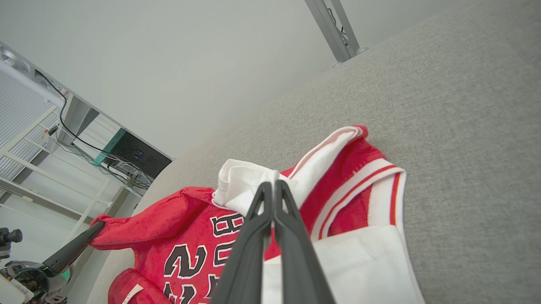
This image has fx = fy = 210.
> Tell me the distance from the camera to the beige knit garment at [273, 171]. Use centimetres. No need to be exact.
This image doesn't seem to have a beige knit garment in it.
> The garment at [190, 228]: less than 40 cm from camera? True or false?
True.
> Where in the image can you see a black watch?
I can't answer that: there isn't a black watch in the photo.
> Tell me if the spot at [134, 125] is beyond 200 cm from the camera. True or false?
False.
